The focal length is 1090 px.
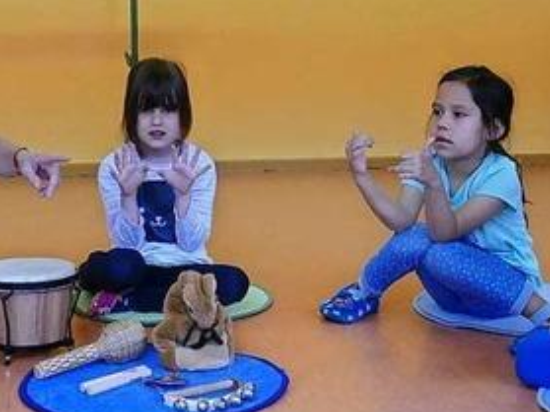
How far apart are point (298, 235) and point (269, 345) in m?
1.29

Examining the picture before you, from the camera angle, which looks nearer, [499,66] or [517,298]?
[517,298]

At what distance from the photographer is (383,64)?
5295mm

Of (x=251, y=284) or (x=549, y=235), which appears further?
(x=549, y=235)

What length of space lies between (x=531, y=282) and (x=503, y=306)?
0.09 m

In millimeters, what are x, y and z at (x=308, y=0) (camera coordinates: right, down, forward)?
(158, -965, 5150)

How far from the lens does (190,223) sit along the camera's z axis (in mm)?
2717

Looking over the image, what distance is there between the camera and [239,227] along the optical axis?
3.87 m

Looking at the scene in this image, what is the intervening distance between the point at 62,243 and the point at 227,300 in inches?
38.9

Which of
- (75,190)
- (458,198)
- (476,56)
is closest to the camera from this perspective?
(458,198)

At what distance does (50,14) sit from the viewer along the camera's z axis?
15.8ft

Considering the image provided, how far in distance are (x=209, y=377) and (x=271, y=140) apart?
10.1 ft

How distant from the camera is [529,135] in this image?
5.50 m

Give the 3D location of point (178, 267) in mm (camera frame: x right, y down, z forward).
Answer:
(-240, 152, 2722)

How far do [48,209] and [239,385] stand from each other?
2144 mm

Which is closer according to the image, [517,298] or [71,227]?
[517,298]

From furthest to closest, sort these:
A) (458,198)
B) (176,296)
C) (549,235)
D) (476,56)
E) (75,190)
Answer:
(476,56), (75,190), (549,235), (458,198), (176,296)

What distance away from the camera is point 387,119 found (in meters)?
5.34

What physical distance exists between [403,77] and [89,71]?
4.96 feet

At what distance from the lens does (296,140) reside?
524 centimetres

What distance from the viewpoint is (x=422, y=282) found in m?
2.80

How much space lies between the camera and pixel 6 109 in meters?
4.85

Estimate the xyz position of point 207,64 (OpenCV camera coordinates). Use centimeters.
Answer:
(-31, -66, 505)
